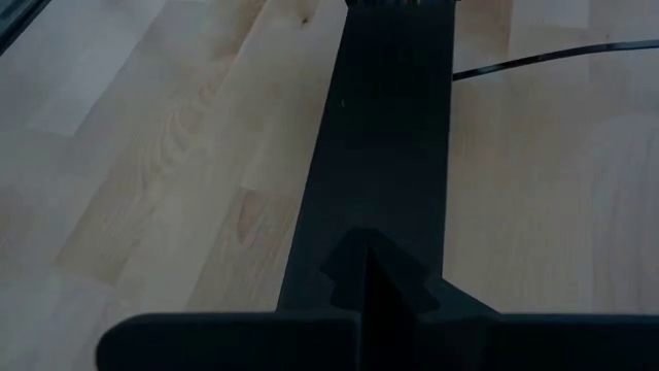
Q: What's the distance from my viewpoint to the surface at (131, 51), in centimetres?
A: Around 21.6 cm.
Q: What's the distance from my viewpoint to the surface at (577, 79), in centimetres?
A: Around 16.9 cm.
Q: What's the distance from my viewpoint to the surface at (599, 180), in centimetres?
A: Around 15.1 cm.
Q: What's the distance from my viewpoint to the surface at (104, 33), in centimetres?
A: Around 22.6 cm.
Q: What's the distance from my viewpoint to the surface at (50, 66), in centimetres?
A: Around 22.1 cm.
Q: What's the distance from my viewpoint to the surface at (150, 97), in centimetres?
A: Around 20.1 cm.
